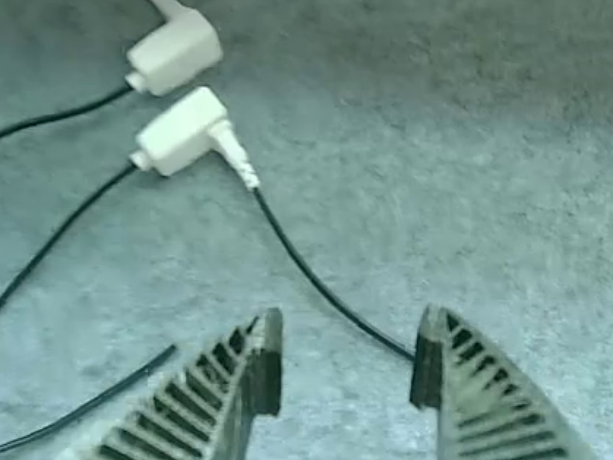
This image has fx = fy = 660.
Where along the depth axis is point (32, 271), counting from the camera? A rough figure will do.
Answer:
It's about 36cm away.
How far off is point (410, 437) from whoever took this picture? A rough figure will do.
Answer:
Point (410, 437) sits about 33cm away.
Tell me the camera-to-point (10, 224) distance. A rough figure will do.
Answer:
The depth is 37cm.
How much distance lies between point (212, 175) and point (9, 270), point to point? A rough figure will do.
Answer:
I'd say 12cm.
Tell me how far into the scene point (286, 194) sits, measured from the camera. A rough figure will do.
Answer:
It's about 37cm away.
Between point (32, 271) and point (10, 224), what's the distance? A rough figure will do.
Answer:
3cm
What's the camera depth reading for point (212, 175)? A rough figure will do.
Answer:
38cm from the camera.
